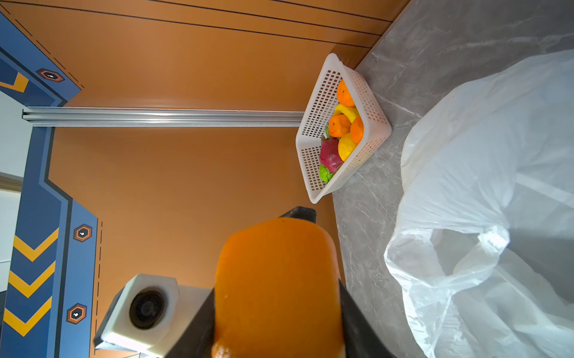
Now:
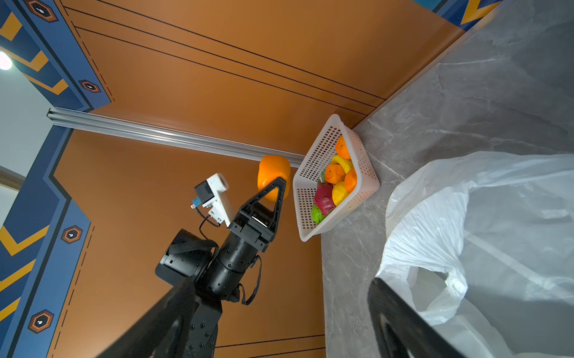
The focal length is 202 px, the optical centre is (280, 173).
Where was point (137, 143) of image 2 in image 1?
[124, 130]
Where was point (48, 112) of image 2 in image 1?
[23, 113]
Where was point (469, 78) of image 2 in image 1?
out of view
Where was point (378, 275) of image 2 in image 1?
[394, 238]
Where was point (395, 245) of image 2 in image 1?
[414, 204]
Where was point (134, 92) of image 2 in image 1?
[100, 73]
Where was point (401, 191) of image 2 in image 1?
[418, 132]
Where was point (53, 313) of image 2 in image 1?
[85, 305]
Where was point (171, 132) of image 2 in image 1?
[158, 112]
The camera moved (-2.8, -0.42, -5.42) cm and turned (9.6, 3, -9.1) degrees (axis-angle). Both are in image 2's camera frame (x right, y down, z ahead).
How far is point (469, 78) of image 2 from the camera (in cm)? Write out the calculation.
In image 1: out of view, so can't triangulate
Estimated depth ≈ 37.3 cm
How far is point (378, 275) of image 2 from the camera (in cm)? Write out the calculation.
In image 1: (394, 238)
Lens distortion: small, but non-square pixels can throw off triangulation
Estimated depth ≈ 24.9 cm
